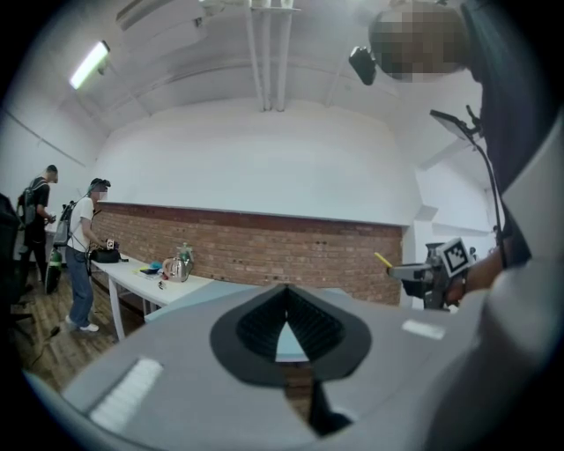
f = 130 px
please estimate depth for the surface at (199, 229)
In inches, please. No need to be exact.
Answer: 46 inches
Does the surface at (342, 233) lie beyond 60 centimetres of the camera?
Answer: yes
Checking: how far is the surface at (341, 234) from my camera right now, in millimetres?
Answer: 1251 millimetres
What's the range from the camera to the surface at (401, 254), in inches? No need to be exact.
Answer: 49 inches
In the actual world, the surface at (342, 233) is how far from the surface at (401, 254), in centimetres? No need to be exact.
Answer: 87 centimetres
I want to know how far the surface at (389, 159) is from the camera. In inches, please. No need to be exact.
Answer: 52 inches
